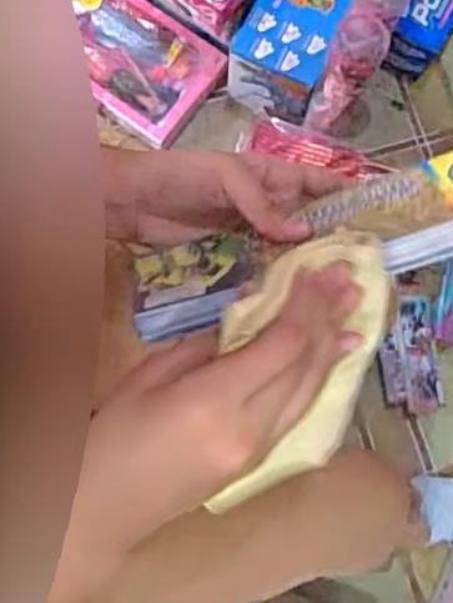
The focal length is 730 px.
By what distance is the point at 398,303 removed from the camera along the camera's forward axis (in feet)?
3.590

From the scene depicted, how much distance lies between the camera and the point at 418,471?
3.467 ft

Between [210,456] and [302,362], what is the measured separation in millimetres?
53

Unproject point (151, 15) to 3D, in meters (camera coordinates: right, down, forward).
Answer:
(-0.119, -0.451, 1.108)

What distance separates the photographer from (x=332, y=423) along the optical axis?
0.415 m

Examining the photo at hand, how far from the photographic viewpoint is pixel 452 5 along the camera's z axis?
3.499 feet

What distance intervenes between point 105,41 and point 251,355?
3.161 feet

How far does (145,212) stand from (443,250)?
15.9 centimetres

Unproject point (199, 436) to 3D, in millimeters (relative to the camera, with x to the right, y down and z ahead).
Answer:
(-10, 50, 290)

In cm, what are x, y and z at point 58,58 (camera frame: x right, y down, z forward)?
(-27.1, -39.0, 113.4)

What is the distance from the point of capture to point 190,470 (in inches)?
12.04

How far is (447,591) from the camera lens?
1.024 m

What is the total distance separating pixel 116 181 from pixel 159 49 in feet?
2.614

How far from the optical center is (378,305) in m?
0.352

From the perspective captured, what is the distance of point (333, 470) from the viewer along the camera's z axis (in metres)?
0.613

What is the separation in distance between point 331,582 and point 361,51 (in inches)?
28.36

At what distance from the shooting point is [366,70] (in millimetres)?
843
